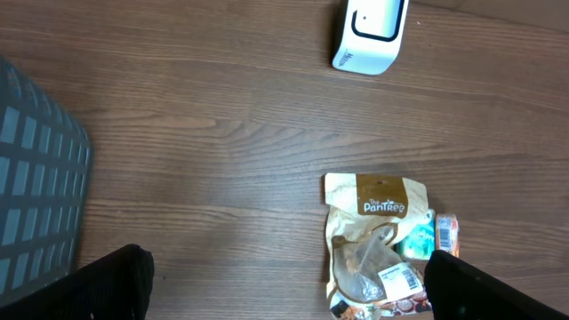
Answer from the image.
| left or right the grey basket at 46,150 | left |
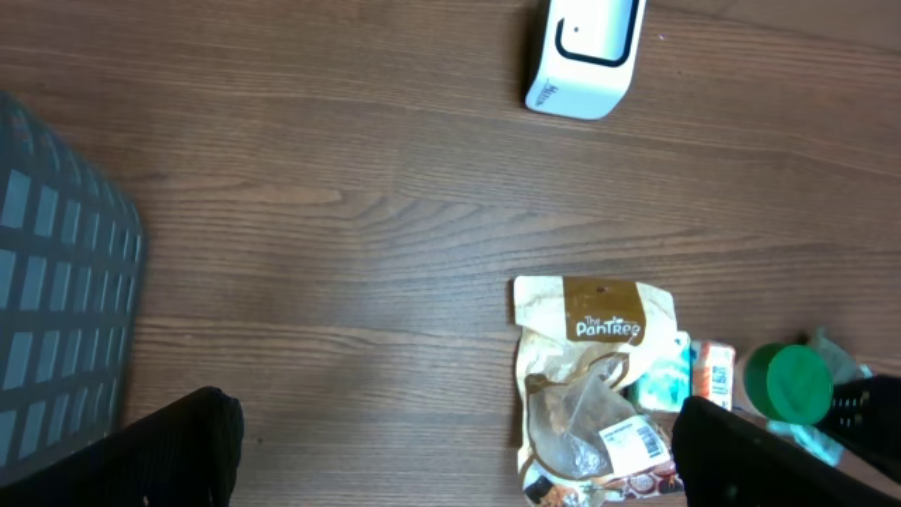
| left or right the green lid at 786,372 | right |
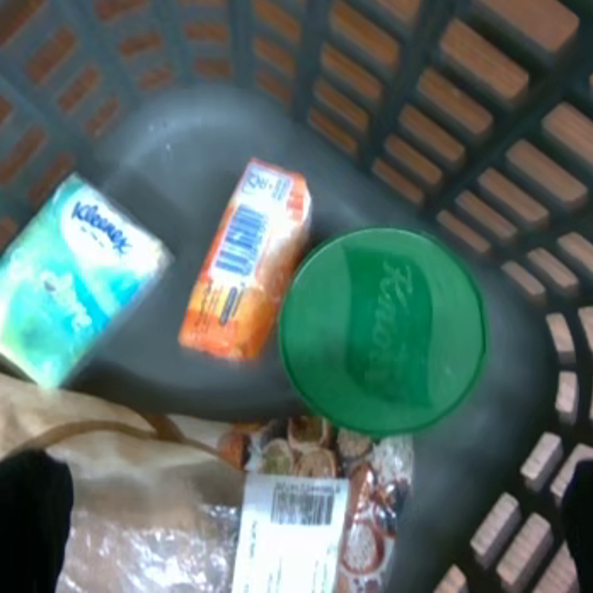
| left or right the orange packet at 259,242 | left |
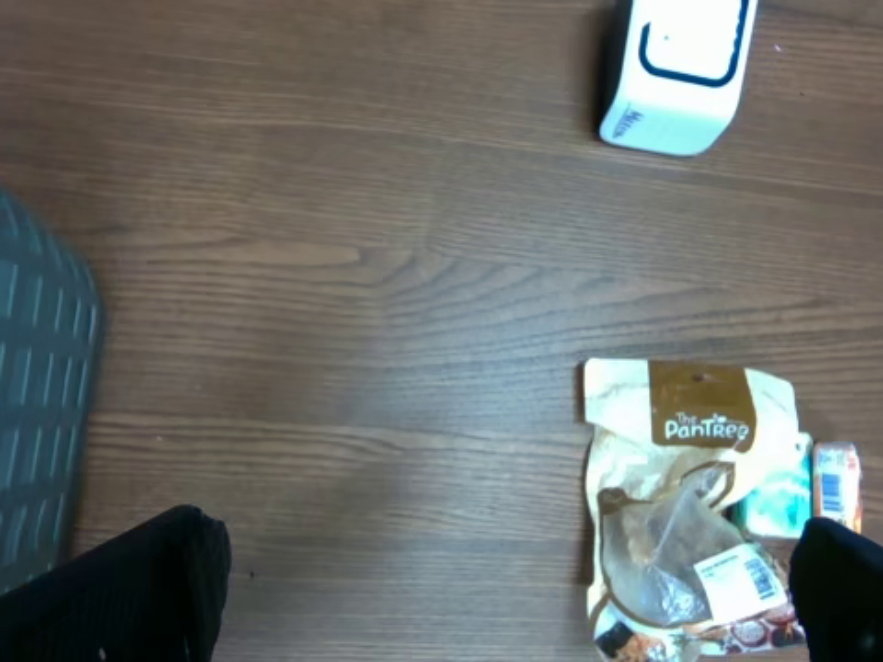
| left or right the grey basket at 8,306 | left |
